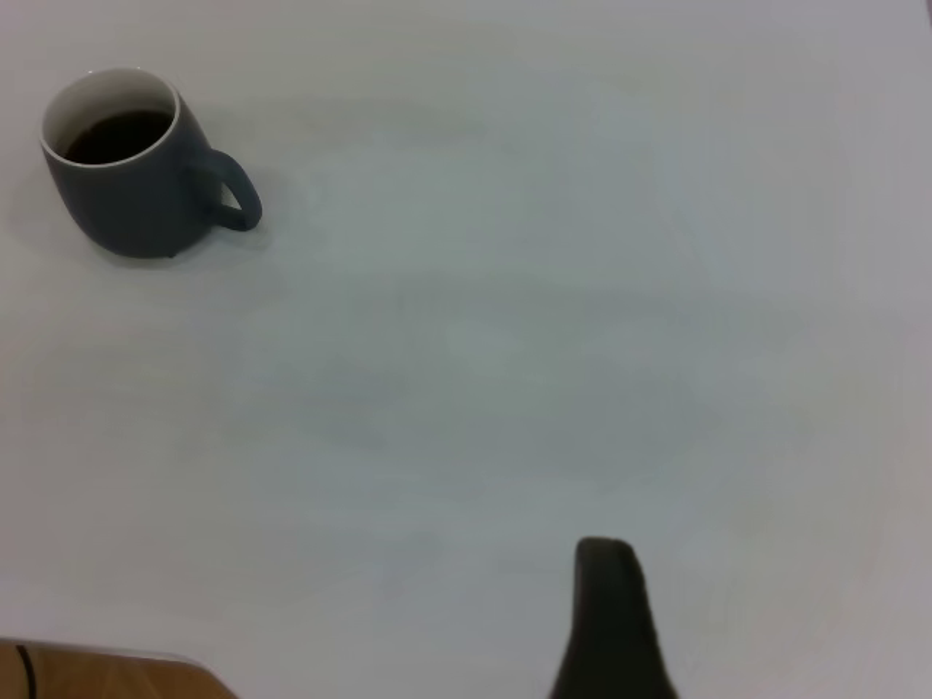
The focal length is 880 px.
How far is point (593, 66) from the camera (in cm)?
66.4
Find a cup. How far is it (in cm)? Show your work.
Position in the image: (131, 188)
Edges: (79, 225), (198, 124)
Size in the image = sqrt((198 - 79)**2 + (225 - 124)**2) = 156 px
Physical size ~ 10.0 cm
Distance = focal length * physical size / size in the image = 880 * 10.0 / 156 = 56.4 cm
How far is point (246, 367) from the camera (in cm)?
53.3
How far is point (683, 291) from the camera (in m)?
0.565
